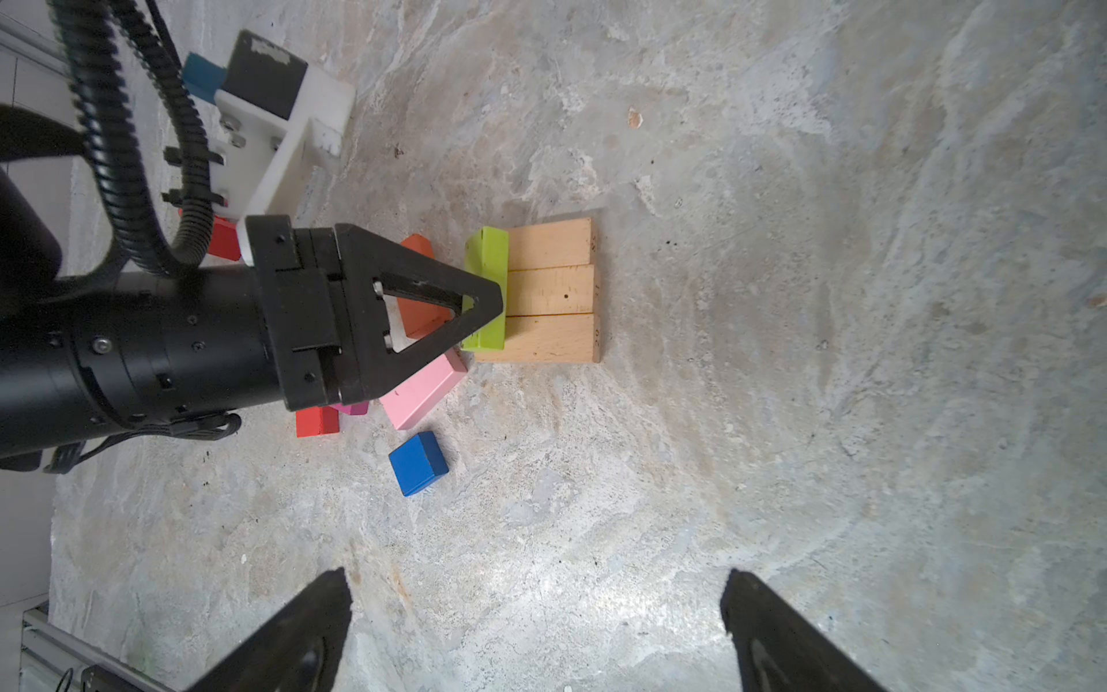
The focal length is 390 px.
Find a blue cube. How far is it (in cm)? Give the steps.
Position in the image: (416, 462)
Opposite edges: (394, 473), (442, 452)
Span in pixels = √((442 − 394)² + (473 − 452)²) = 52 px
True span ≈ 3.4 cm
Depth = focal length × true span ÷ span in pixels = 390 × 3.4 ÷ 52 = 25.5 cm
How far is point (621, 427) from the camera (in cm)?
21.4
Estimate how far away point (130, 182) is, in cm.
10.8
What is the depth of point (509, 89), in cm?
25.3
